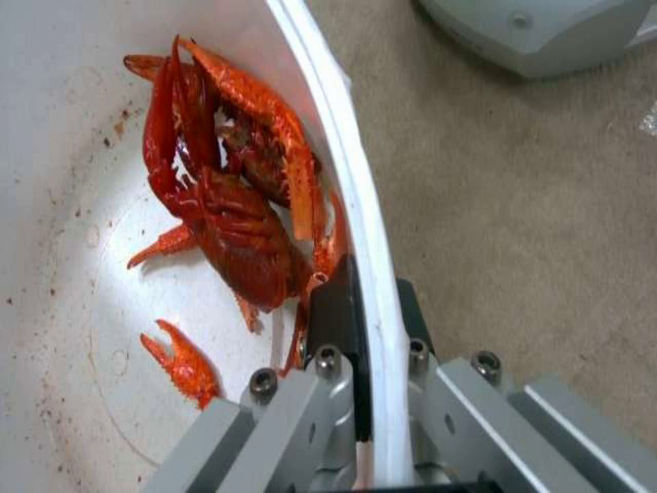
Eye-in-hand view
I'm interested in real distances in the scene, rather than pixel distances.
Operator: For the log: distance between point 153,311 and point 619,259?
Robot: 28.6 inches
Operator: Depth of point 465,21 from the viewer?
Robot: 21.8 inches
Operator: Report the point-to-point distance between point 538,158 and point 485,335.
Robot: 10.7 inches
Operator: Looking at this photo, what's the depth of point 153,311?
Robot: 7.8 inches
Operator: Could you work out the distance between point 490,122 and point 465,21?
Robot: 6.6 inches
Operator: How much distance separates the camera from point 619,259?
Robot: 22.9 inches
